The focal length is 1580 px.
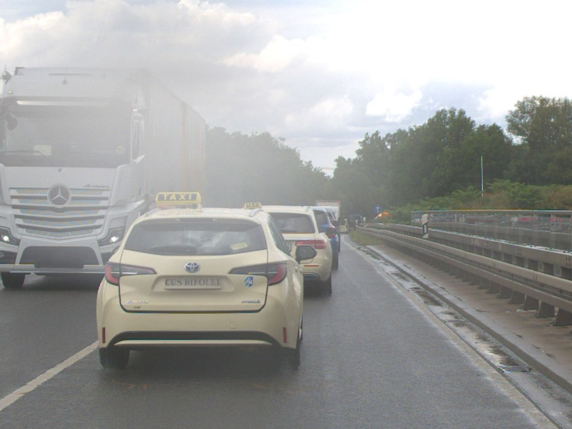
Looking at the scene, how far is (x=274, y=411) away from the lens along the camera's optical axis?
41.9 ft

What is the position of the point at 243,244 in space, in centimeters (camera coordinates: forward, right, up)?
(1366, -37, -26)

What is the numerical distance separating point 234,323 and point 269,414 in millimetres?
1878

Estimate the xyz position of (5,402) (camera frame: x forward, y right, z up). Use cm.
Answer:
(1167, -206, -138)

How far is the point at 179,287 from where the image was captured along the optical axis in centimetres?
1288

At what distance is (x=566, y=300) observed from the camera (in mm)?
16320

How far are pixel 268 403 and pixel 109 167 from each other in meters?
17.0

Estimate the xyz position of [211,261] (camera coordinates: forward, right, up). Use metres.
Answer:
(12.86, -0.60, -0.38)

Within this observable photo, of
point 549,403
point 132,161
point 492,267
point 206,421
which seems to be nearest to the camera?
point 206,421

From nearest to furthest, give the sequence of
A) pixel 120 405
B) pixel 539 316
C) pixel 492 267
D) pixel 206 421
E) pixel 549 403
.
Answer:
pixel 206 421 → pixel 549 403 → pixel 120 405 → pixel 539 316 → pixel 492 267

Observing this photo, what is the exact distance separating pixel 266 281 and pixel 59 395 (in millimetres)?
1892

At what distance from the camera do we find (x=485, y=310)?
66.7ft

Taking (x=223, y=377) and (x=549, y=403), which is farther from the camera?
(x=223, y=377)

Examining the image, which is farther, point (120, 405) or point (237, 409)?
point (120, 405)

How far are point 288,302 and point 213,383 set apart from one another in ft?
2.92

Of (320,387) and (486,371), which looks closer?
(320,387)

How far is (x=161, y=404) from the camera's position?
11680 millimetres

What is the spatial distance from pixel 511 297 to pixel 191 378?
1045cm

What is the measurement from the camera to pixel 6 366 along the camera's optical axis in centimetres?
1434

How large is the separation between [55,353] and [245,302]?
10.6 ft

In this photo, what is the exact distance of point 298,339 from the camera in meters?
13.1

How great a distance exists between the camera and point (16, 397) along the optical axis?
11.9 m

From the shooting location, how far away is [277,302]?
1288 cm
